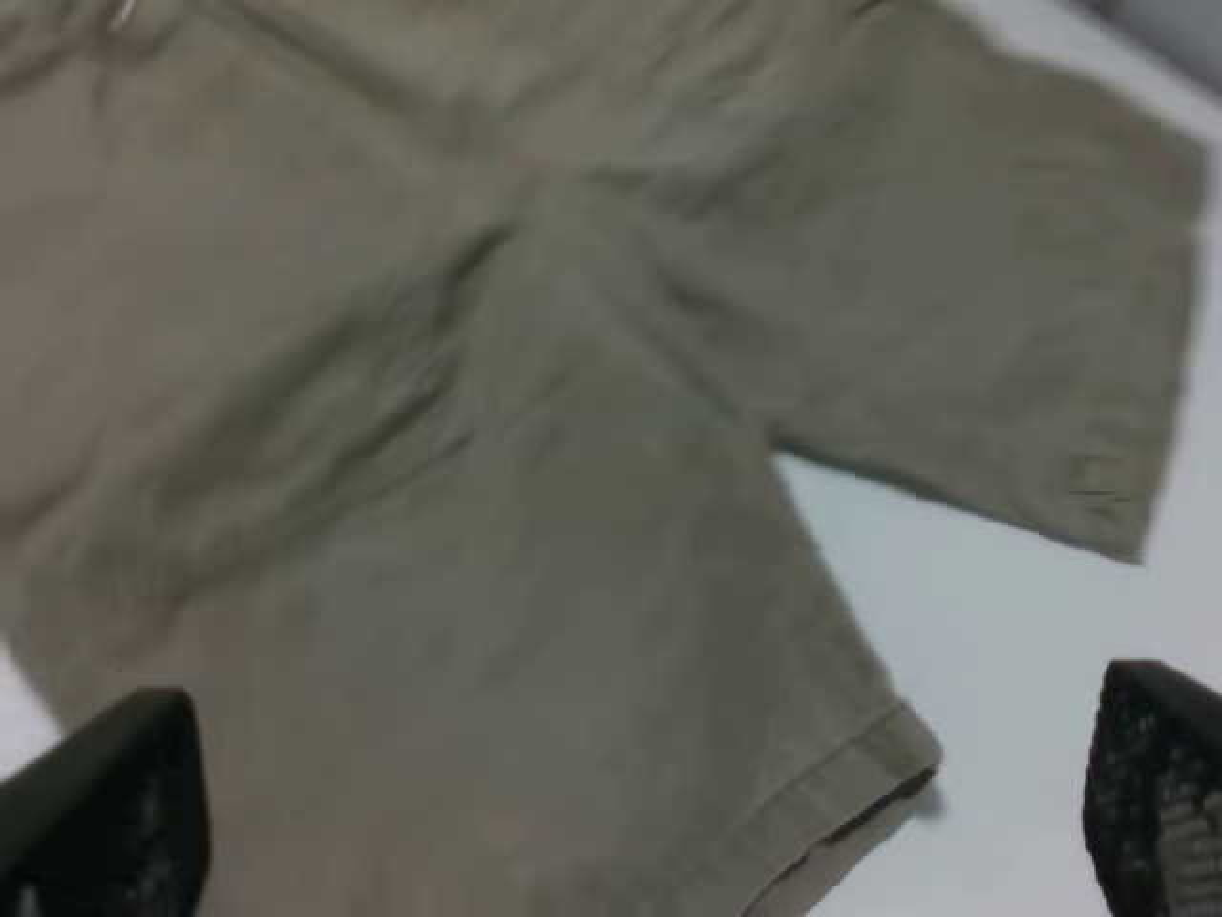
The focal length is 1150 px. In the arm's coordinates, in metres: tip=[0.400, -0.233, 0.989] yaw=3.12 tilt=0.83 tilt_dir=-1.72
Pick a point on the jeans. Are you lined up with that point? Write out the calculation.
Jeans: pixel (478, 478)
Going straight down, the gripper lands at: (503, 912)
Offset right in the picture ≈ -0.014 m
Offset up in the picture ≈ 0.140 m
Picture right, in the arm's axes = (cos(yaw), sin(yaw)) = (cos(3.12), sin(3.12)) = (-1.000, 0.022)
Picture up, in the arm's axes = (-sin(yaw), cos(yaw)) = (-0.022, -1.000)
Move = offset right × picture right + offset up × picture up = -0.014 × (-1.000, 0.022) + 0.140 × (-0.022, -1.000) = (0.011, -0.140) m
Goal = tip + move = (0.400, -0.233) + (0.011, -0.140) = (0.411, -0.373) m
Length of the move = √(0.011² + (-0.140)²) = 0.140 m
Lined up (within 0.02 m)? 0.140 ≥ 0.02, so no
